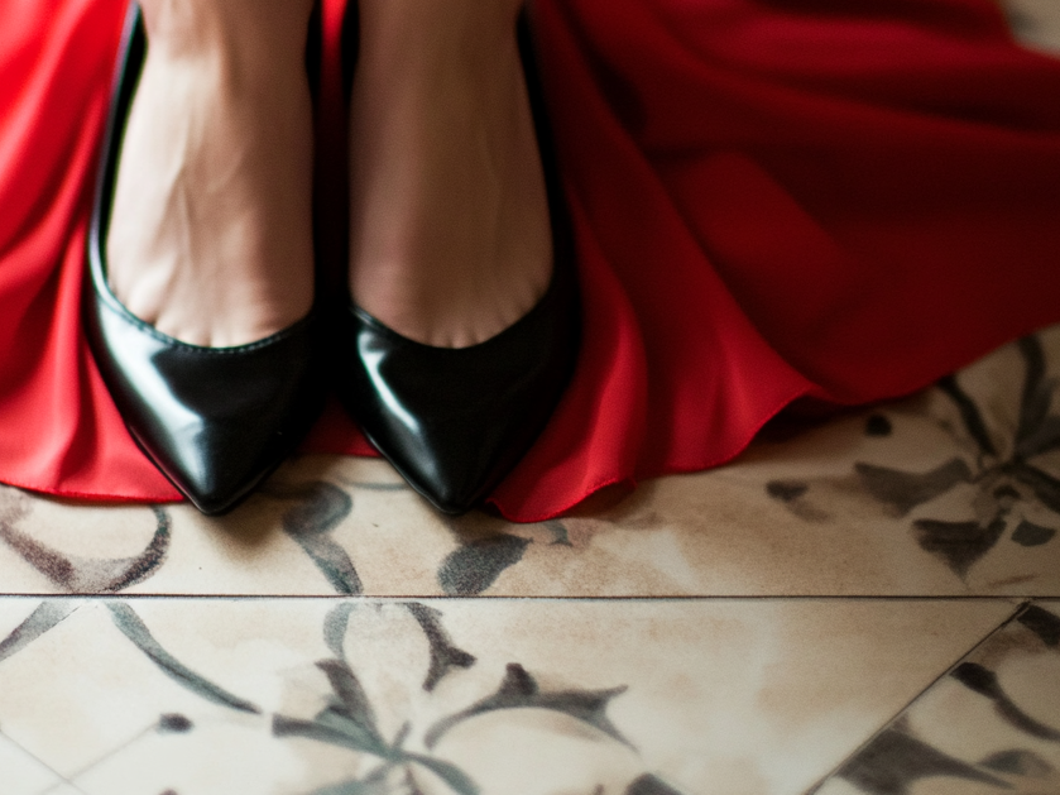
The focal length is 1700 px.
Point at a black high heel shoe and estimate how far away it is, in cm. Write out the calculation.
Position in the image: (182, 379)
Edges: (137, 3), (217, 512)
Span in the image = √((217 - 137)² + (512 - 3)²) = 515 px
Actual span ≈ 19.0 cm
Depth = focal length × actual span / span in the image = 1700 × 19.0 / 515 = 62.7 cm
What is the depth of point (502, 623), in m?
0.619
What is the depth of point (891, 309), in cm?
68.9
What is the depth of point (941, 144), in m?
0.714
